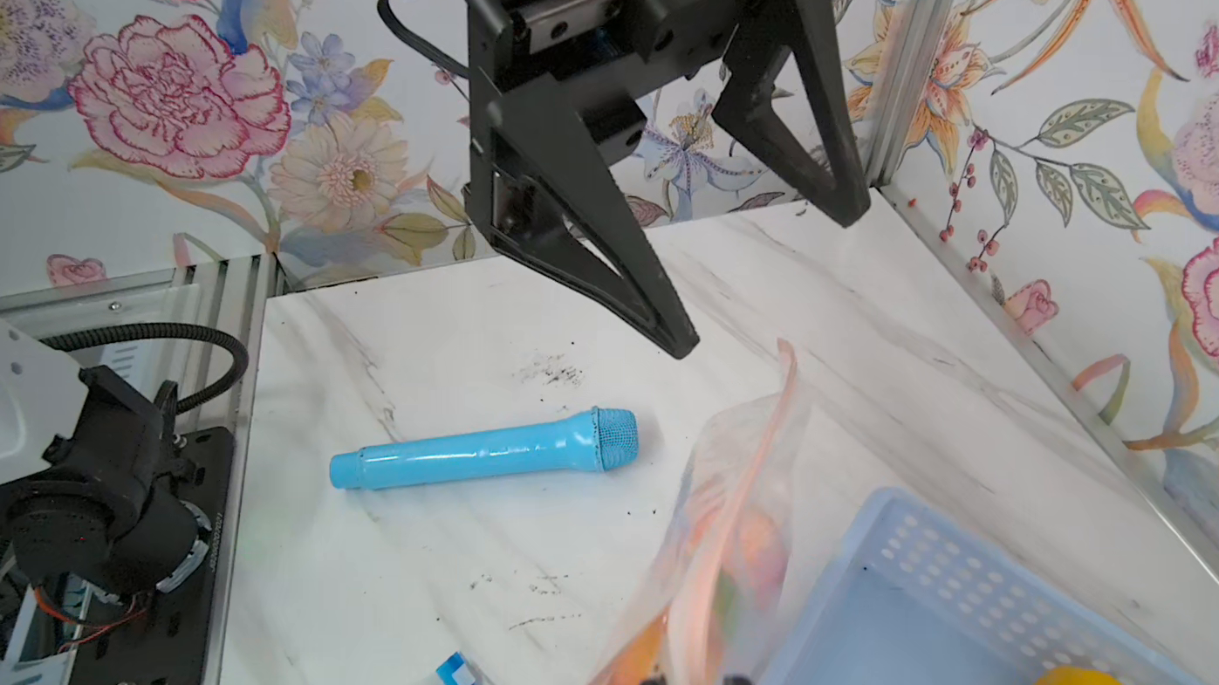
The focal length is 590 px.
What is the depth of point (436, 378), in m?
0.534
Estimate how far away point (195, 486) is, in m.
0.449
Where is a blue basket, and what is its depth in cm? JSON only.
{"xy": [921, 645], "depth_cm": 40.9}
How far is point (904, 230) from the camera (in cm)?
70.1
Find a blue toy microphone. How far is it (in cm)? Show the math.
Location: (589, 441)
Opposite edges: (330, 461), (637, 436)
Apparent size = √((637 - 330)² + (461 - 436)²) = 308 px
Real size ≈ 23.4 cm
Distance = focal length · real size / apparent size = 590 · 23.4 / 308 = 44.8 cm
